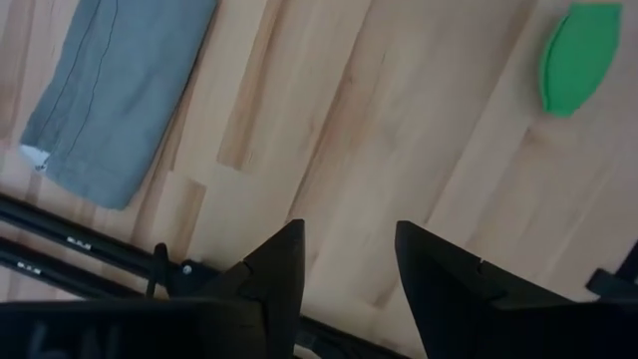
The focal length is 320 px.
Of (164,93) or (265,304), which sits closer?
(265,304)

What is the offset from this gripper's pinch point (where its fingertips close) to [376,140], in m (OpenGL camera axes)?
(0.045, 0.061, -0.214)

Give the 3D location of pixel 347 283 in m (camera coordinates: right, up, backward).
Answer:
(0.029, -0.112, -0.355)

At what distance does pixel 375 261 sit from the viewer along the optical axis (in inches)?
13.71

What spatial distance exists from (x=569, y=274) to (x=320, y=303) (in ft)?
0.875

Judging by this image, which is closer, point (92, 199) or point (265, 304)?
point (265, 304)

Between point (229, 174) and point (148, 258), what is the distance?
13.4 centimetres

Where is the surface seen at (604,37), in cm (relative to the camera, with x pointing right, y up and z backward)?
(22.5, 11.5, -25.4)

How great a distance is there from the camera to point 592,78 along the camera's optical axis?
0.265 metres

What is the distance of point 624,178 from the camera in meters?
0.313

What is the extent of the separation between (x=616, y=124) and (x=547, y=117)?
0.208 ft

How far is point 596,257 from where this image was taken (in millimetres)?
331

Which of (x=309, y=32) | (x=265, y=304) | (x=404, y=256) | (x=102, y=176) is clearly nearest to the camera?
(x=265, y=304)

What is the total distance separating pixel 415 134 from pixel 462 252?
10.06 inches

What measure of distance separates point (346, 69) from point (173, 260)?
11.05 inches

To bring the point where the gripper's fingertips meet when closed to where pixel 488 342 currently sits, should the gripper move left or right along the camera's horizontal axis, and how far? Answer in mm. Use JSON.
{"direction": "right", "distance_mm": 20}

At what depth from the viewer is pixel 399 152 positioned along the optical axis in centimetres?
32.4

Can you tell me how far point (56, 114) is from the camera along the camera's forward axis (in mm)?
327

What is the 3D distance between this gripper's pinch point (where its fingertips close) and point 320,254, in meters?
0.249

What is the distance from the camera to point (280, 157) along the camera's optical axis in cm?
33.4

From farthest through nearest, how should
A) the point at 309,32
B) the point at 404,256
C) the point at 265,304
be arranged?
1. the point at 309,32
2. the point at 404,256
3. the point at 265,304

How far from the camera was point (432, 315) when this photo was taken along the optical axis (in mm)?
80

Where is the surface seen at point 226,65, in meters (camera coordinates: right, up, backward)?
(-0.094, 0.117, -0.321)

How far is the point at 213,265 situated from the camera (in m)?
0.362

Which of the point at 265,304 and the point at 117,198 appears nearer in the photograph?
the point at 265,304

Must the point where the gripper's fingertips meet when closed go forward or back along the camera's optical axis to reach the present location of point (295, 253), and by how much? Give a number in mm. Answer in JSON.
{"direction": "back", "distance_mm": 25}

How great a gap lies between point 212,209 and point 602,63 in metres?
0.380
